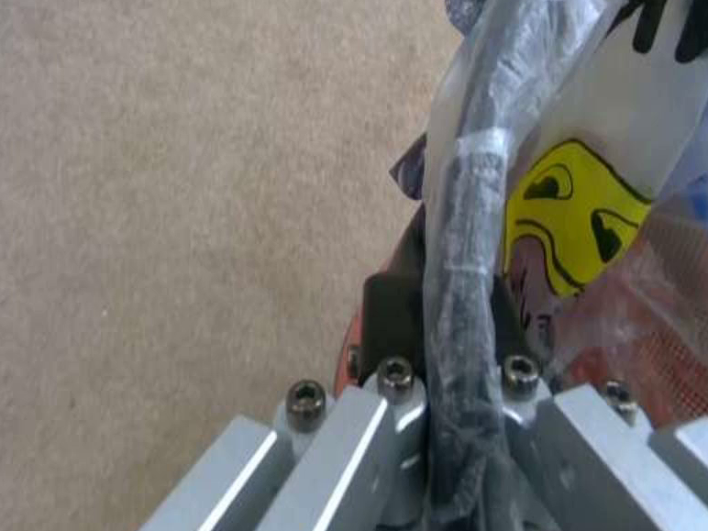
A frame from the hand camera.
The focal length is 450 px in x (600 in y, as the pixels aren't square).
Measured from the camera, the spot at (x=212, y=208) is 418 millimetres away.
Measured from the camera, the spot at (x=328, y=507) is 66 millimetres away.
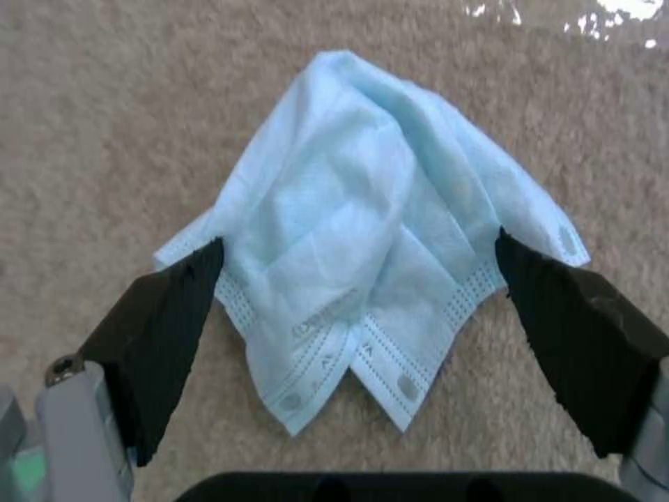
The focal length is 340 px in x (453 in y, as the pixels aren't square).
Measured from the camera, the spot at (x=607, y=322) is 77 millimetres away.
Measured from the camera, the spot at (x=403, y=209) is 111 millimetres away.
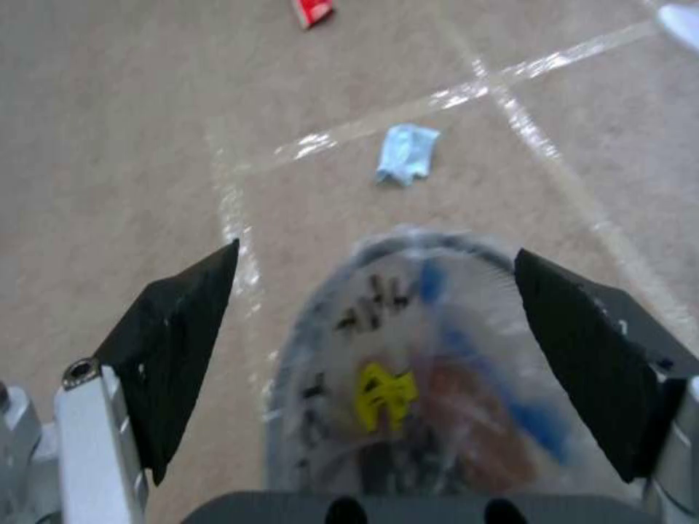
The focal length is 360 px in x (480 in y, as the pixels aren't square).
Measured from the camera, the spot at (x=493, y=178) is 689 millimetres away.
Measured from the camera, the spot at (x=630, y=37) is 892 millimetres away.
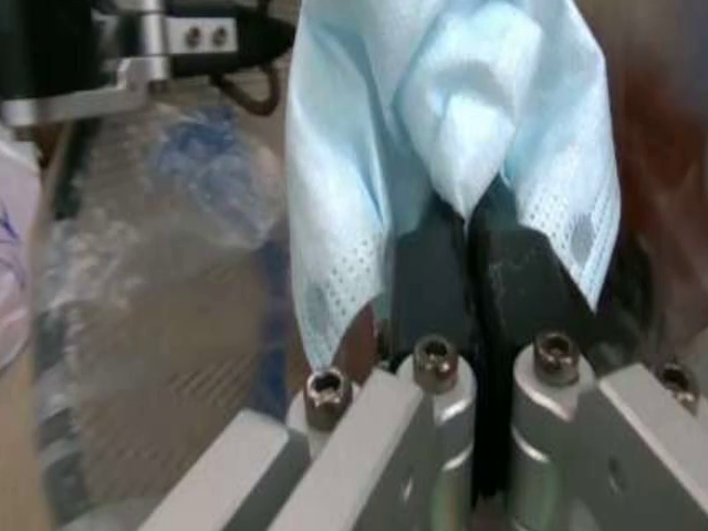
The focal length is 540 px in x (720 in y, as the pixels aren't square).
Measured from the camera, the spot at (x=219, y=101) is 224 millimetres away.
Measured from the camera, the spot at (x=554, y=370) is 87 millimetres away.
